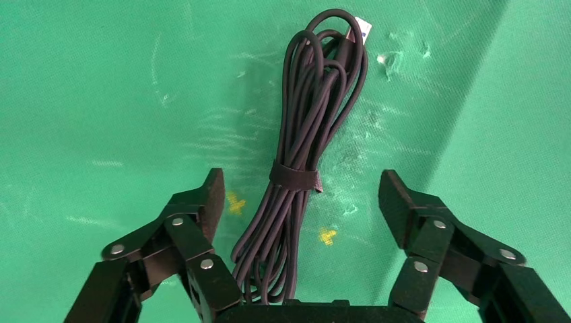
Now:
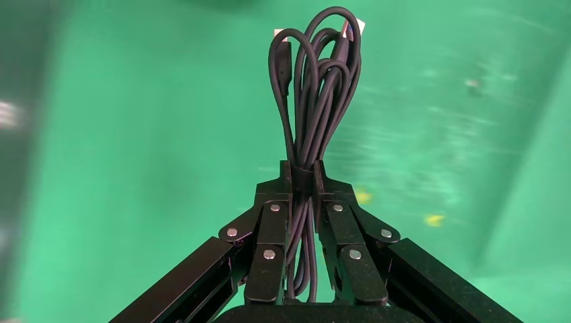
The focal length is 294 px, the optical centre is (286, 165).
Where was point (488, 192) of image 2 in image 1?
hidden
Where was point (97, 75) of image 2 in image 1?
out of view
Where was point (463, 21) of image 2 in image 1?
out of view
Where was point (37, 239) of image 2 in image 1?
out of view
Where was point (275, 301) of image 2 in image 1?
on the gripper
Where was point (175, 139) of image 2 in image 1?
out of view
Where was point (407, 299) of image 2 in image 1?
on the gripper
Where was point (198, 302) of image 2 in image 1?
on the gripper
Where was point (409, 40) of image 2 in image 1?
out of view
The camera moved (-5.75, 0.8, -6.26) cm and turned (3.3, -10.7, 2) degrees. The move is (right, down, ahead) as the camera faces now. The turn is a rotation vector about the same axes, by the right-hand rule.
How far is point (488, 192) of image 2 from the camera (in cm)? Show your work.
Same point in image 1: hidden, so can't triangulate
Depth ≈ 21.5 cm
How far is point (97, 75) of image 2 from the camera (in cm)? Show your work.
Same point in image 1: out of view, so can't triangulate
Depth ≈ 26.4 cm
